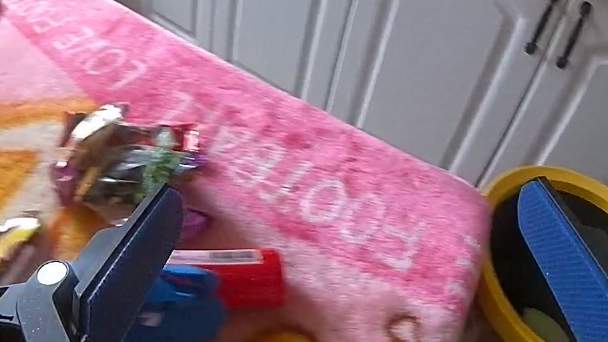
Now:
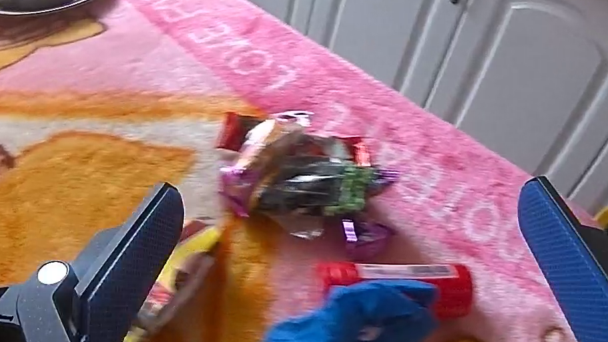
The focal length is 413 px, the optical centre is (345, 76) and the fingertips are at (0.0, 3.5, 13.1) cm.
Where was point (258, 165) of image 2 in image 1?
[75, 158]
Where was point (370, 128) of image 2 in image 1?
[211, 113]
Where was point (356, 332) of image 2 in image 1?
[139, 318]
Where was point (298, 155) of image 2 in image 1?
[124, 146]
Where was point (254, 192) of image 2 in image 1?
[80, 185]
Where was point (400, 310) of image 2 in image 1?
[163, 296]
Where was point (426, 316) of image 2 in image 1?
[205, 303]
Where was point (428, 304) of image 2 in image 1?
[204, 291]
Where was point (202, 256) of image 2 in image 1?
[24, 244]
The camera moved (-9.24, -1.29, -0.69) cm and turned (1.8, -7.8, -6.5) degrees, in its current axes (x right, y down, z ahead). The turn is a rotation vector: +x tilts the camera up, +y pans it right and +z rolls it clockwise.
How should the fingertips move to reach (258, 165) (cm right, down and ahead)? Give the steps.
In image 1: (75, 158)
Lens distortion: too large to triangulate
Depth by eye ≈ 24.5 cm
Right of the camera ≈ -5.3 cm
Down from the camera ≈ 5.5 cm
From the fingertips = (right, down, depth) - fingertips = (-5.3, 5.5, 24.5) - (0.0, 3.5, 13.1) = (-5.3, 2.0, 11.4) cm
Between the fingers? no
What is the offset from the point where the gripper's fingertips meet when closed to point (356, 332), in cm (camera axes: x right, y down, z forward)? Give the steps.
In image 1: (139, 318)
Lens distortion: too large to triangulate
Depth by eye ≈ 16.0 cm
Right of the camera ≈ 0.5 cm
Down from the camera ≈ 11.6 cm
From the fingertips = (right, down, depth) - fingertips = (0.5, 11.6, 16.0) - (0.0, 3.5, 13.1) = (0.5, 8.1, 2.9) cm
Between the fingers? no
